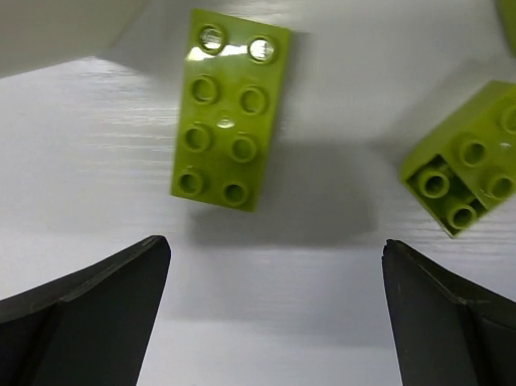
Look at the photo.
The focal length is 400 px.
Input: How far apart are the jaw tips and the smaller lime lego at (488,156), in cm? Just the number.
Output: 8.2
